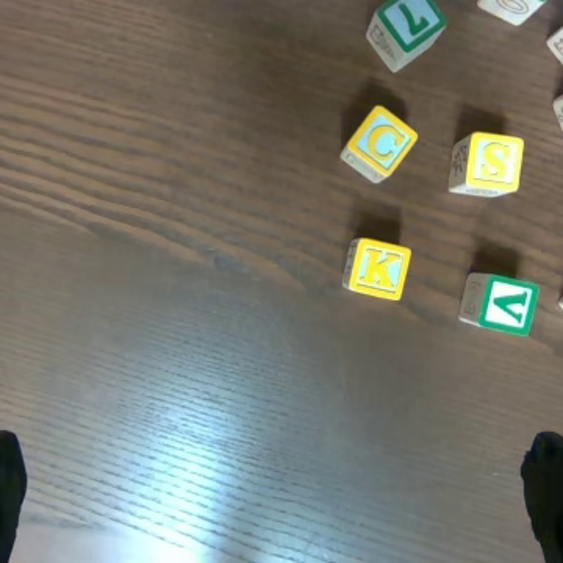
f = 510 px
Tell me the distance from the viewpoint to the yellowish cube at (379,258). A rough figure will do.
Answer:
11 inches
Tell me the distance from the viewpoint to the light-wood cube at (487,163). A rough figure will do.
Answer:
11 inches
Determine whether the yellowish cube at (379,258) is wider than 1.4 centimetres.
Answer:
Yes
